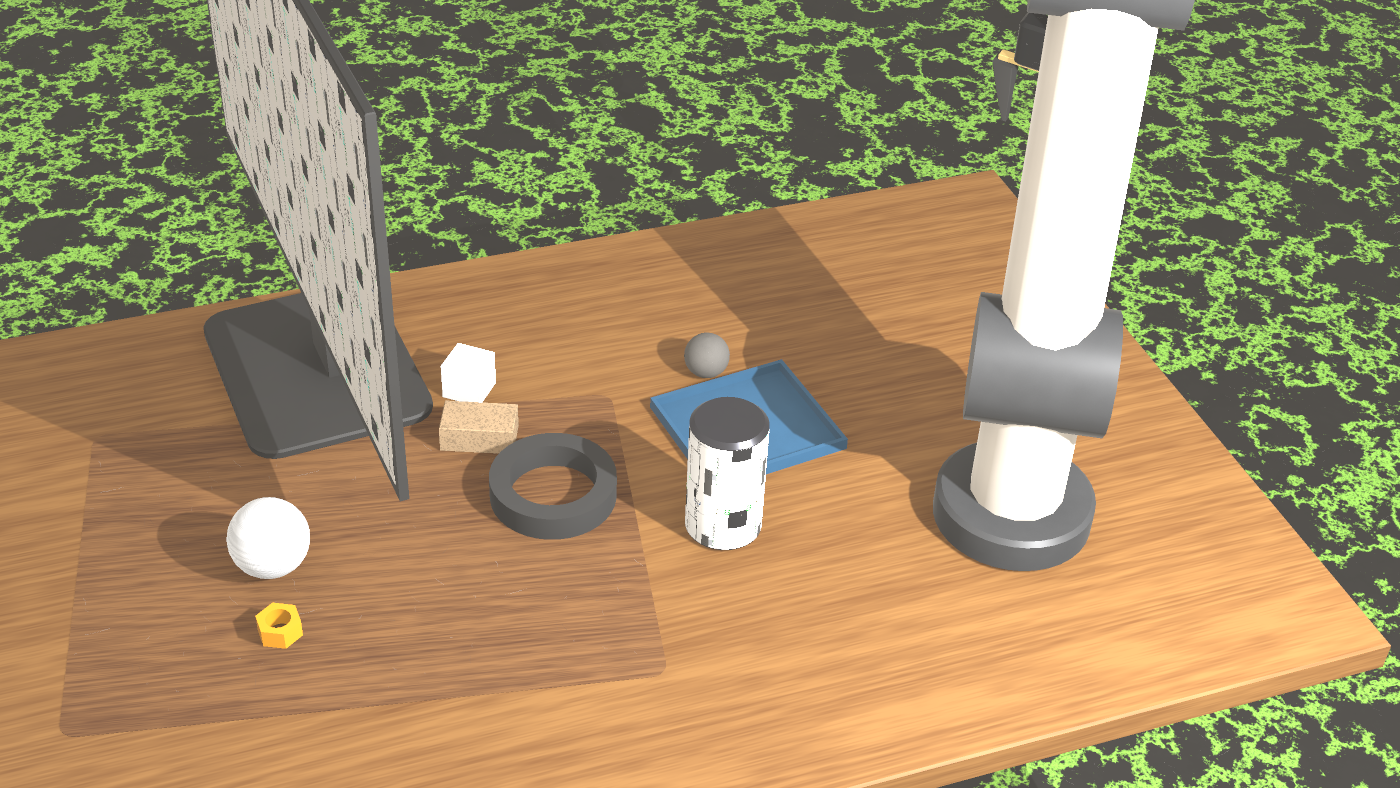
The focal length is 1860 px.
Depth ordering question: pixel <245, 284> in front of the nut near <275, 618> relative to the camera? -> No
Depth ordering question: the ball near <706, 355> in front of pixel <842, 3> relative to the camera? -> Yes
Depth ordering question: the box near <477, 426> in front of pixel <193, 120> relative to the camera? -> Yes
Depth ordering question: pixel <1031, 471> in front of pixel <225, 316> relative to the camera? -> Yes
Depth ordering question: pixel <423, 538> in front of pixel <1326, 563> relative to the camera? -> Yes
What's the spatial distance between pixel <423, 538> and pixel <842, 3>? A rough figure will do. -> Roughly 2.6 m
